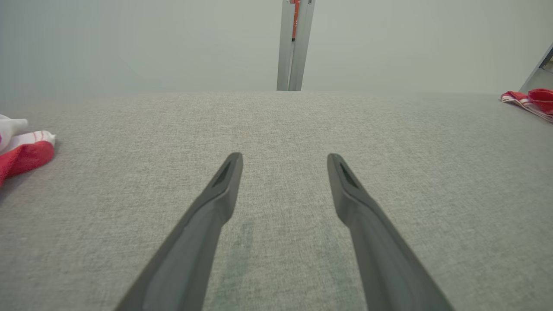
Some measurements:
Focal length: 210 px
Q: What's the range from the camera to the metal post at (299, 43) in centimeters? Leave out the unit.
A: 55.7
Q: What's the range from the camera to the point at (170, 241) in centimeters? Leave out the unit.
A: 6.3
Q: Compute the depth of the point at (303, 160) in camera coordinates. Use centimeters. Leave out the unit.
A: 17.9
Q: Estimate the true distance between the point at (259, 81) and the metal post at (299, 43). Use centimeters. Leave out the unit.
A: 14.7
